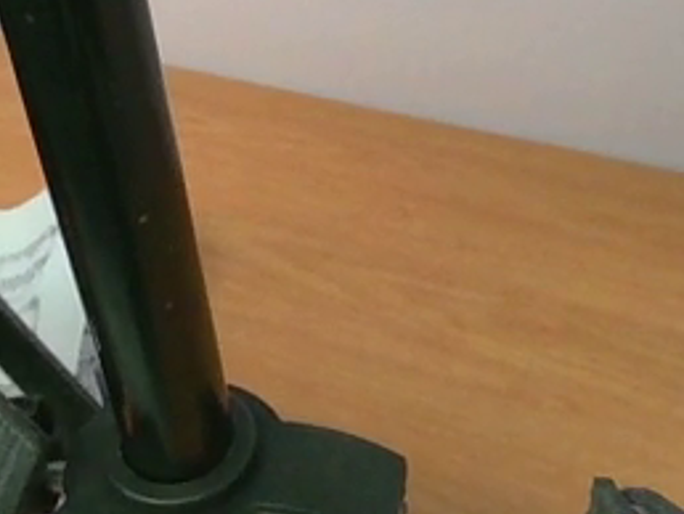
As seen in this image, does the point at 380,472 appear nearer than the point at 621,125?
Yes

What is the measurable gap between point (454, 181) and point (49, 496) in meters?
0.523

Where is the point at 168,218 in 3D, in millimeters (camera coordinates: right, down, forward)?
(-23, -5, 135)

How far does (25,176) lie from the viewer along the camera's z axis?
70.9 centimetres

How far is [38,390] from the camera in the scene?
0.233m

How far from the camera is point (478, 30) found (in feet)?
2.237

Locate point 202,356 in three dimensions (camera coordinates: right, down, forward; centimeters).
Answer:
(-2.0, 1.4, 15.2)

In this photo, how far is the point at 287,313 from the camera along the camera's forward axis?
0.578 meters

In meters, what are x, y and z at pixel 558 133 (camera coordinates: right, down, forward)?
(0.140, -0.082, 0.699)

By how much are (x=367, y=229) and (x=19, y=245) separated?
0.206 m

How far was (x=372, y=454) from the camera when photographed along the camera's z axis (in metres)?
0.181

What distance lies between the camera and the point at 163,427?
0.511 ft

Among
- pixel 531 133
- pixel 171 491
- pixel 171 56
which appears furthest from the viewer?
pixel 171 56

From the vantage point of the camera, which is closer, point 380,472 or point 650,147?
point 380,472

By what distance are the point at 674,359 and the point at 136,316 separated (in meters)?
0.441

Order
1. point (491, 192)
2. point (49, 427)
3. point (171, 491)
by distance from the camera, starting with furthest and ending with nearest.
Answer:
1. point (491, 192)
2. point (49, 427)
3. point (171, 491)

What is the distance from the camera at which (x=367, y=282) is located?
59.6 centimetres

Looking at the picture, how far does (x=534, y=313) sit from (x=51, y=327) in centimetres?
25.3

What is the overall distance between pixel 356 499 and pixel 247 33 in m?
0.645

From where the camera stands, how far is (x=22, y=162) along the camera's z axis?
726 millimetres

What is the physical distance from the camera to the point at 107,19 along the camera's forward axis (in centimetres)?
11.4

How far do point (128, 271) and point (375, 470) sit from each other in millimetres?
64
